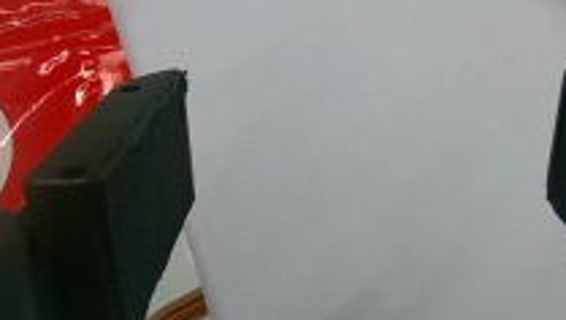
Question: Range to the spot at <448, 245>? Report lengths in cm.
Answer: About 15.6 cm

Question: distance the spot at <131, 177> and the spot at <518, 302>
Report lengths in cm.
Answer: About 10.9 cm

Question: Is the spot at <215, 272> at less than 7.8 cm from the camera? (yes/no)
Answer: No

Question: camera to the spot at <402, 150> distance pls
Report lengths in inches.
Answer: About 6.8 in

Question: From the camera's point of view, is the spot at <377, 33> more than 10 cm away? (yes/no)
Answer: Yes

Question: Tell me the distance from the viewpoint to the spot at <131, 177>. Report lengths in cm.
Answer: About 8.3 cm

